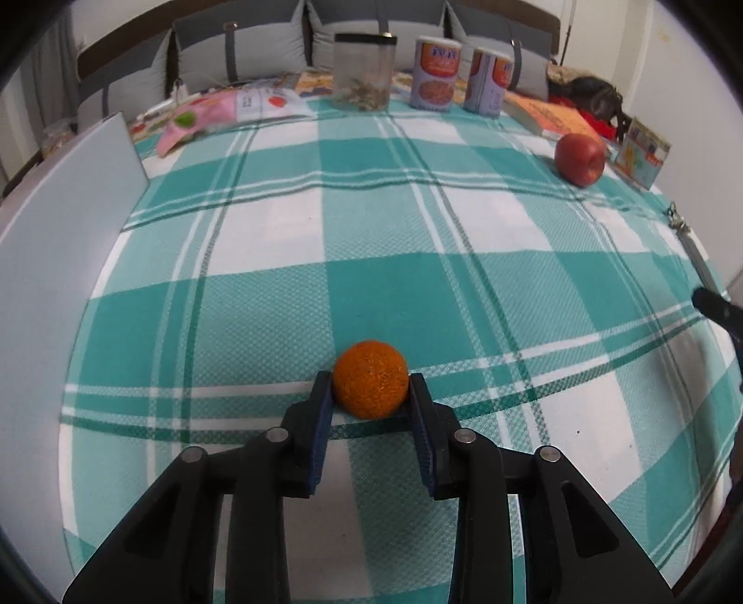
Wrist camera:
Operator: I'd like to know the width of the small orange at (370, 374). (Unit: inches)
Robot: 1.2 in
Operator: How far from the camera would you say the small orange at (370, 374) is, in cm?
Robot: 10.5 cm
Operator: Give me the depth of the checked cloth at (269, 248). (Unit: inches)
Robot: 6.9 in
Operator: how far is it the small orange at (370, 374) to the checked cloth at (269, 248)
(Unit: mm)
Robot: 113 mm
